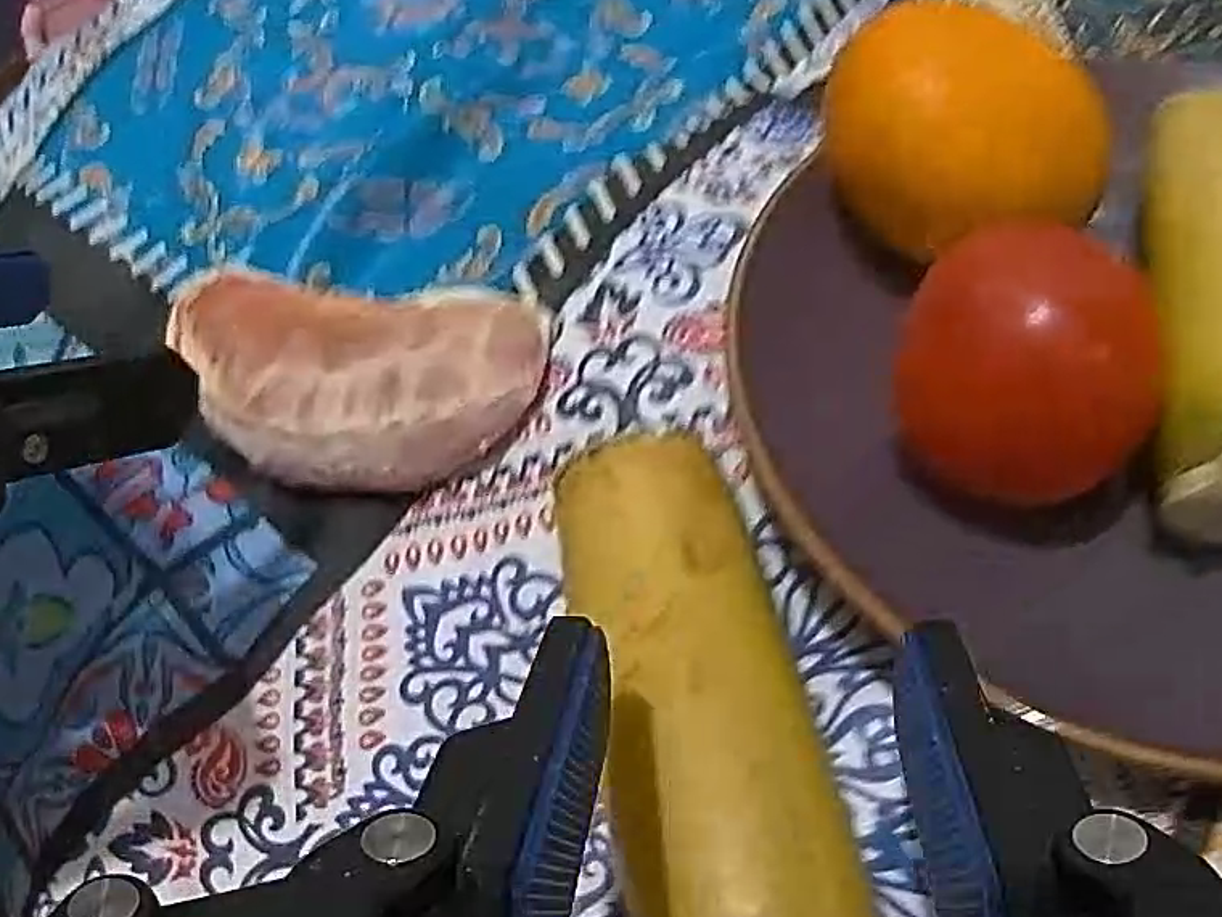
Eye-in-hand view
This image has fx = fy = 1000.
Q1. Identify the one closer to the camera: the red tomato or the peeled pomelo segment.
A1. The red tomato

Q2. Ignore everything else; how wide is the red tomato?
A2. 4.5 centimetres

